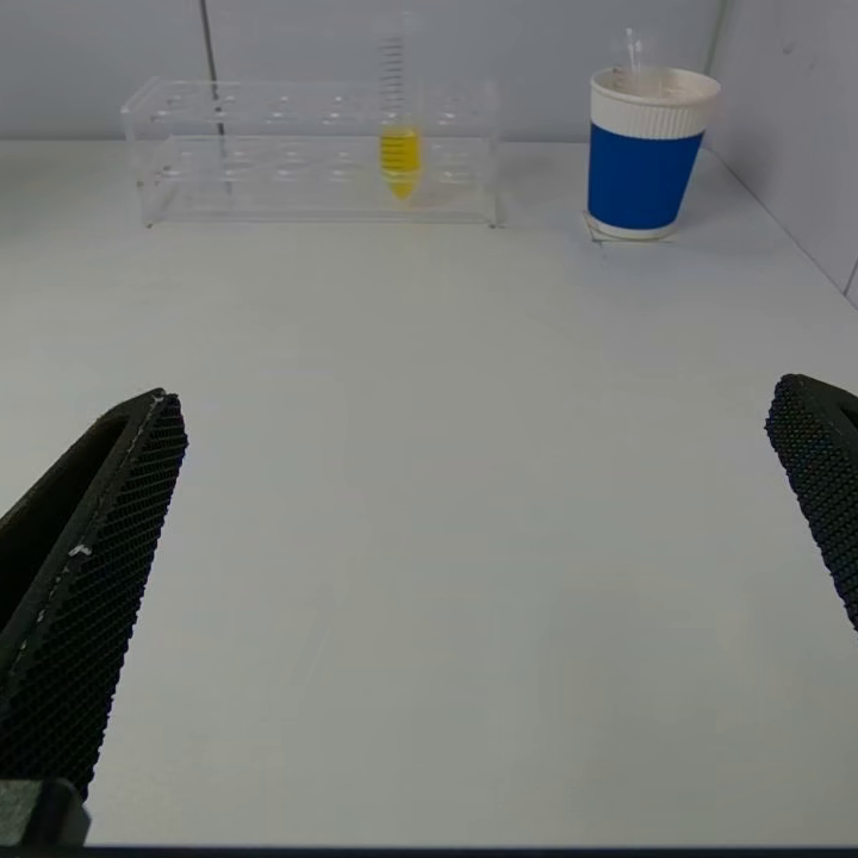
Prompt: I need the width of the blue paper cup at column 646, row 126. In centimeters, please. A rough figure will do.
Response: 6 cm.

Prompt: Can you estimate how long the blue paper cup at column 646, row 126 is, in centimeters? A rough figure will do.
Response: 11 cm.

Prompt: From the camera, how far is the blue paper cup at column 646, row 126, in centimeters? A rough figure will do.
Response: 45 cm.

